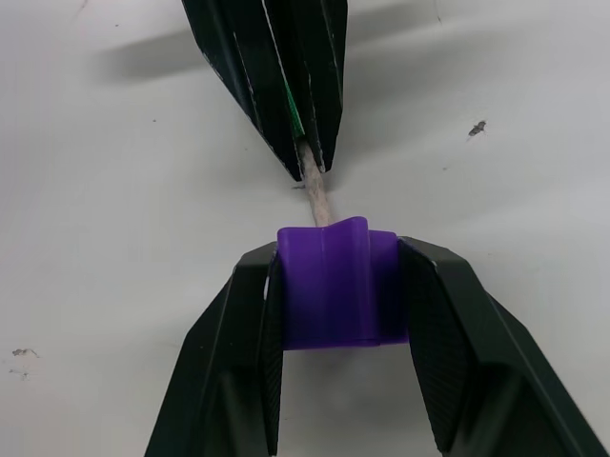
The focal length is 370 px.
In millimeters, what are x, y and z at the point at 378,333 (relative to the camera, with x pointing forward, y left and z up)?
(81, -16, -24)

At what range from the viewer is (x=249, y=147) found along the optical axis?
122 millimetres

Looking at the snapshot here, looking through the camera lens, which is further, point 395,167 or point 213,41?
point 395,167

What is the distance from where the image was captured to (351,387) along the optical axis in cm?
9.1

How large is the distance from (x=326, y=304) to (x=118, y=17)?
13.4 cm

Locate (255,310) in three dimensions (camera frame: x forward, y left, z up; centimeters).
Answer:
(6.7, 0.9, -1.5)

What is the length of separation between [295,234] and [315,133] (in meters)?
0.03

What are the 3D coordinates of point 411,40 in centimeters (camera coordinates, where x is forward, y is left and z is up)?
(13.4, -3.8, 6.7)

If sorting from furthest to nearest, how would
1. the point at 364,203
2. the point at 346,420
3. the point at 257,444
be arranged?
the point at 364,203 → the point at 346,420 → the point at 257,444

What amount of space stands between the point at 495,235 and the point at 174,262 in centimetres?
9.7

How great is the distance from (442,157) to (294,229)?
61 millimetres

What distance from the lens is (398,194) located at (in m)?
0.12

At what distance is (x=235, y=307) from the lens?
0.07 m

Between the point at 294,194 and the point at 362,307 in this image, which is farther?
the point at 294,194

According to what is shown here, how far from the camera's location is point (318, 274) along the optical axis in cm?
8.6

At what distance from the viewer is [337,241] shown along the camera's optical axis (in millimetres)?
86

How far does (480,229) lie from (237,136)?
0.08 m

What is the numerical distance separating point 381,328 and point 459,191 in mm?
57

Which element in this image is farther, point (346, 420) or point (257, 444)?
point (346, 420)

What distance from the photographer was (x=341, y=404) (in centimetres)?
8.9

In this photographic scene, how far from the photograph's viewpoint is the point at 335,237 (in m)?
0.09

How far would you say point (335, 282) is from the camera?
8.4 centimetres

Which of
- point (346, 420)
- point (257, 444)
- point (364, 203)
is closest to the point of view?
point (257, 444)
